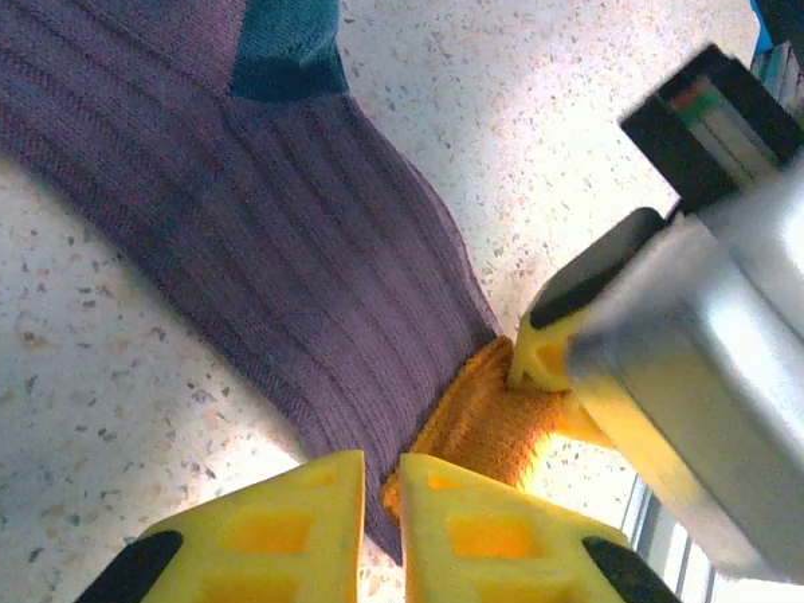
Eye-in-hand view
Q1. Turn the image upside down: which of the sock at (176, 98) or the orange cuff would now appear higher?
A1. The orange cuff

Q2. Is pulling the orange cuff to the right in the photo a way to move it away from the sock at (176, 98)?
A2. Yes

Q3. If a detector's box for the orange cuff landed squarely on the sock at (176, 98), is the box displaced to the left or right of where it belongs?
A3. Left

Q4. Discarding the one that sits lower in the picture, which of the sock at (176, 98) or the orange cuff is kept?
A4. The sock

